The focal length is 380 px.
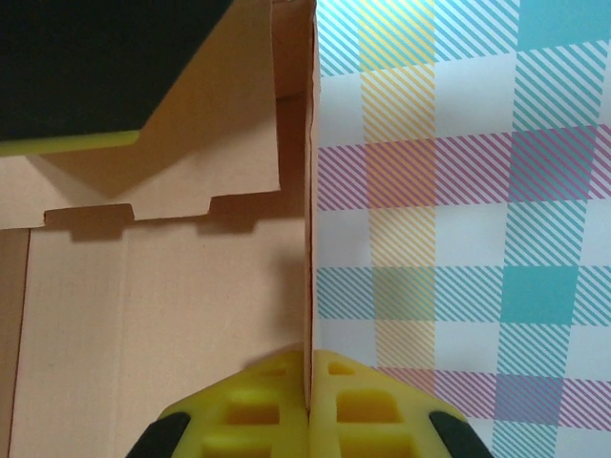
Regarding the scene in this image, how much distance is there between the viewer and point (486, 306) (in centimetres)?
52.1

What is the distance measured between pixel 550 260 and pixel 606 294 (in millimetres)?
83

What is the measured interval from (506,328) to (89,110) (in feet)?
1.94

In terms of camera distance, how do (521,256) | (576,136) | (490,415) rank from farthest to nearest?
1. (490,415)
2. (521,256)
3. (576,136)

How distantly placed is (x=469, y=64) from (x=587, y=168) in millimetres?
187

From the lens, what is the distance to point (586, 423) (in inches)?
21.45

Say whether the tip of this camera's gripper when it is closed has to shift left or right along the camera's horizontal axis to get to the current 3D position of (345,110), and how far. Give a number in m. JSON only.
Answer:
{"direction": "right", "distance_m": 0.055}

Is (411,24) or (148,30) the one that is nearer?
(148,30)

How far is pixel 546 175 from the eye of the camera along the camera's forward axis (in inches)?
17.75

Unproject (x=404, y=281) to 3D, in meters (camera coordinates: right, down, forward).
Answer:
(0.148, 0.074, 0.537)

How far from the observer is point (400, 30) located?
436 mm

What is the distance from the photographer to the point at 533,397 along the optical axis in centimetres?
55.1

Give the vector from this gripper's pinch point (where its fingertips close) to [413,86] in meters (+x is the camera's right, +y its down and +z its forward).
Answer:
(0.135, -0.209, 0.359)

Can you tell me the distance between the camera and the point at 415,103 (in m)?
0.46

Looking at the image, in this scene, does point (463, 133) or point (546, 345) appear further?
point (546, 345)

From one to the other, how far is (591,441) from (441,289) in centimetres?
32.7

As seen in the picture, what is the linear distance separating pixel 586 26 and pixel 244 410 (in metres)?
0.52

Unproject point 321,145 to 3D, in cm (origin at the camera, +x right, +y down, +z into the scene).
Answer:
(2.7, -11.3, 49.9)

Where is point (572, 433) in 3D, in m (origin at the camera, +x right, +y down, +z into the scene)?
(0.405, 0.304, 0.556)

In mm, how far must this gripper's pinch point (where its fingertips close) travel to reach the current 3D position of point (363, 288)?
473

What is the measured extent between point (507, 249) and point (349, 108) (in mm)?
276

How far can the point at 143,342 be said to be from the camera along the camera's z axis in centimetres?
12.7

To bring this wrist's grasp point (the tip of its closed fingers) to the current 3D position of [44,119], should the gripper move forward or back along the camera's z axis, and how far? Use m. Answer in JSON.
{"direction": "back", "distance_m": 0.039}

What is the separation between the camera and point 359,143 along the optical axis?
48.7cm

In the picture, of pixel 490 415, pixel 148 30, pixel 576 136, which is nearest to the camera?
pixel 148 30

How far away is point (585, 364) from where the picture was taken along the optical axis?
51.6 cm
